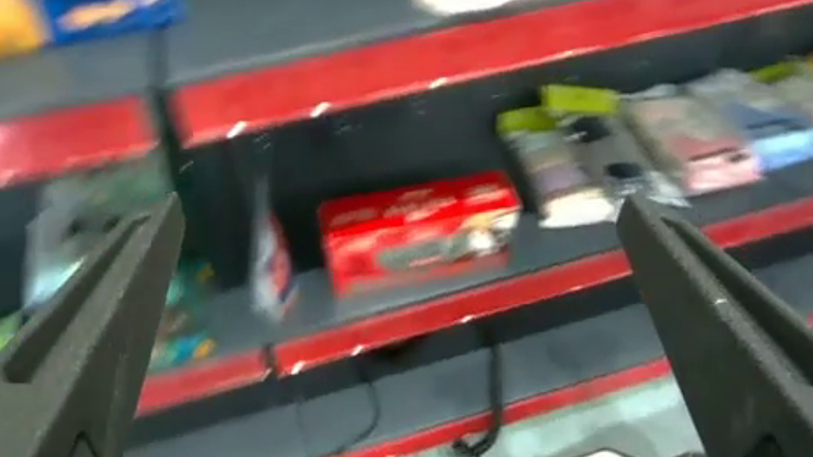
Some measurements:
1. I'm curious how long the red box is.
9.4 inches.
